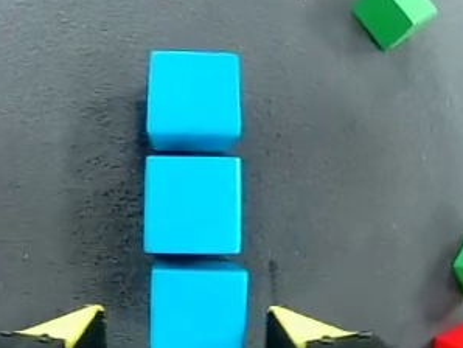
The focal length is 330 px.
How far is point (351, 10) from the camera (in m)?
0.142
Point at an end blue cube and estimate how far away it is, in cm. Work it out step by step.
Pixel: (199, 309)
Edge pixels: (149, 312), (246, 312)
Span in pixels = 246 - 149 = 97 px
True span ~ 3.0 cm
Distance = focal length * true span / span in pixels = 330 * 3.0 / 97 = 10.2 cm
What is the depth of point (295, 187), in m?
0.131
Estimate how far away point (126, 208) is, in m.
0.128
